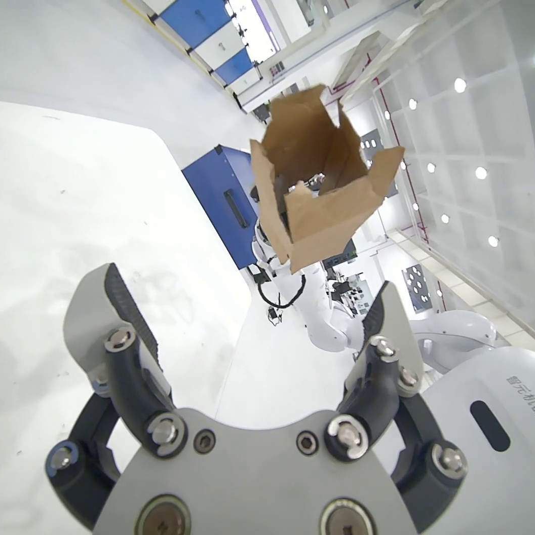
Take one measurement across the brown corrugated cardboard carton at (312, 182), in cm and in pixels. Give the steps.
Actual size ≈ 10.7 cm
Endpoints: (261, 143), (363, 222)
Size in the image = √((363 - 261)² + (222 - 143)²) = 129 px
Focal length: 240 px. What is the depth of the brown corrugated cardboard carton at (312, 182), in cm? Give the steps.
Distance = focal length · actual size / size in the image = 240 · 10.7 / 129 = 19.9 cm
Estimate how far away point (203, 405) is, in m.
0.44
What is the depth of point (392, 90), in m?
6.02
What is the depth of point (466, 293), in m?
5.76
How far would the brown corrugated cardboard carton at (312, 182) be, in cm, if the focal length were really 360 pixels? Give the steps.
Distance = focal length · actual size / size in the image = 360 · 10.7 / 129 = 29.9 cm
